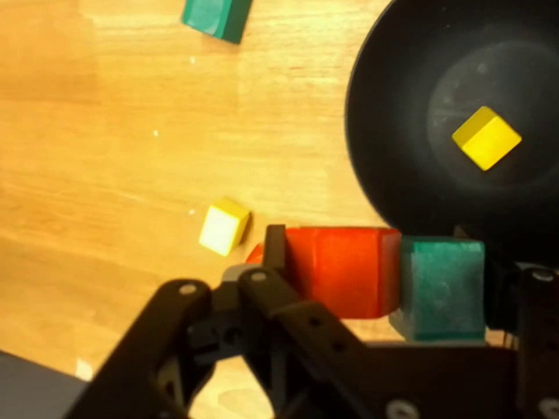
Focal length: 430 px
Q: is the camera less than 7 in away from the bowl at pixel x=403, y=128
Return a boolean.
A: false
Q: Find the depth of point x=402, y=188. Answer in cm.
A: 27.0 cm
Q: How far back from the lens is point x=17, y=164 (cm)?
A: 46.6 cm
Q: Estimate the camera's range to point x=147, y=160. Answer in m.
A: 0.393 m
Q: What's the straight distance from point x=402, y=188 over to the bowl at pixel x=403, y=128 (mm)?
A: 40 mm
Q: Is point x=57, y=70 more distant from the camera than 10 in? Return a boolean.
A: true
